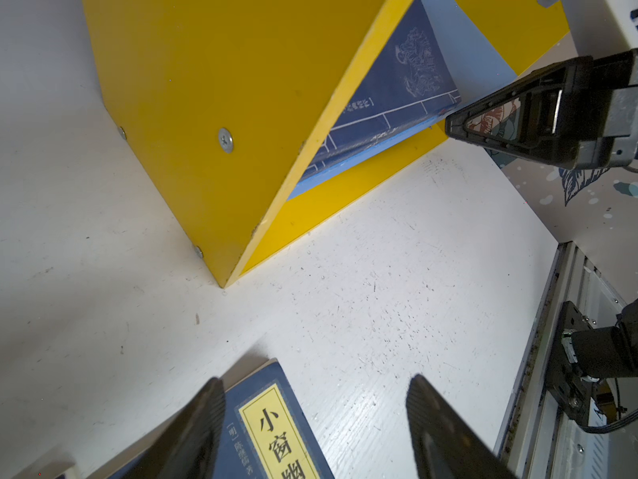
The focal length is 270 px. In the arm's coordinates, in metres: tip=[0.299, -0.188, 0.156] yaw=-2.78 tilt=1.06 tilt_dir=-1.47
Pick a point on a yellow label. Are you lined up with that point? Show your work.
Yellow label: pixel (278, 441)
Where the gripper would land if lowered vertically: (237, 397)
Offset right in the picture ≈ 0.033 m
Offset up in the picture ≈ -0.026 m
Picture right, in the arm's axes = (cos(yaw), sin(yaw)) = (cos(-2.78), sin(-2.78)) = (-0.935, -0.354)
Picture up, in the arm's axes = (-sin(yaw), cos(yaw)) = (0.354, -0.935)
Move = offset right × picture right + offset up × picture up = 0.033 × (-0.935, -0.354) + (-0.026) × (0.354, -0.935) = (-0.040, 0.013) m
Goal = tip + move = (0.299, -0.188) + (-0.040, 0.013) = (0.259, -0.175) m
Distance to move = √((-0.040)² + 0.013²) = 0.042 m
Lined up (within 0.02 m)? 0.042 ≥ 0.02, so no
